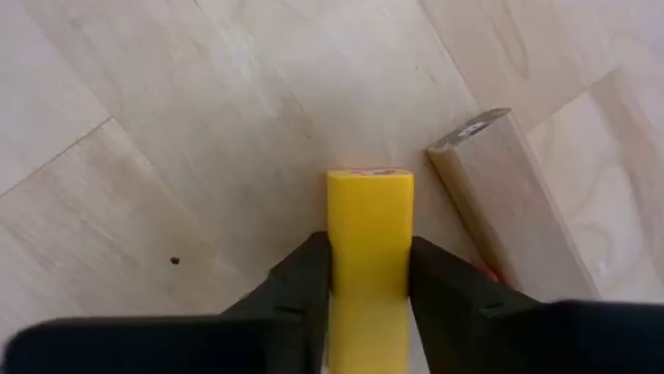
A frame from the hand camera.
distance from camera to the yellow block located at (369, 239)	9 centimeters
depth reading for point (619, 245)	12 centimeters
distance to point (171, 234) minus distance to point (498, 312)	4 centimeters
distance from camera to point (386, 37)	10 centimeters
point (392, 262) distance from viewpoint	9 centimeters
